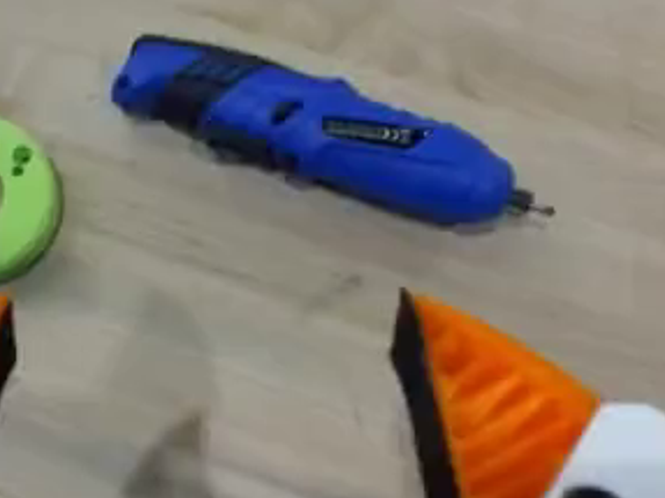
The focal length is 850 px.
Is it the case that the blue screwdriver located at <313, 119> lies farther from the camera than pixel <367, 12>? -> No.
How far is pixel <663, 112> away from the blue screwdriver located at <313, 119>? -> 196 millimetres.
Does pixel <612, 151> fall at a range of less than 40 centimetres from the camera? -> No.
